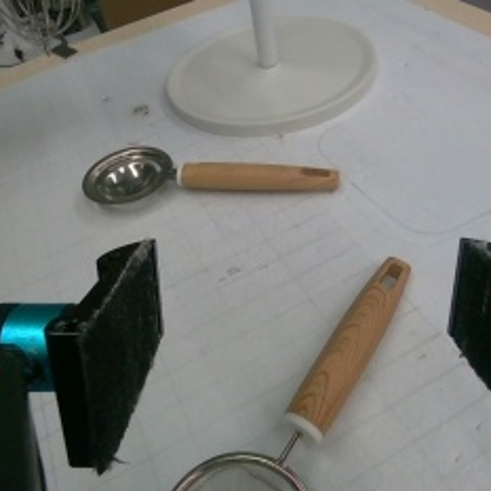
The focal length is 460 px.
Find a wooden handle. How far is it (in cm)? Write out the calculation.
Position in the image: (342, 363)
Endpoints: (333, 335), (369, 357)
Size in the image = √((369 - 333)² + (357 - 335)²) = 42 px
Physical size ≈ 2.1 cm
Depth = focal length × physical size / size in the image = 460 × 2.1 / 42 = 23.0 cm
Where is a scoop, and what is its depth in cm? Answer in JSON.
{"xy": [133, 171], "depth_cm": 37.7}
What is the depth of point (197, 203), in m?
0.354
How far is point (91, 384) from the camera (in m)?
0.072
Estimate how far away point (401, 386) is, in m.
0.237
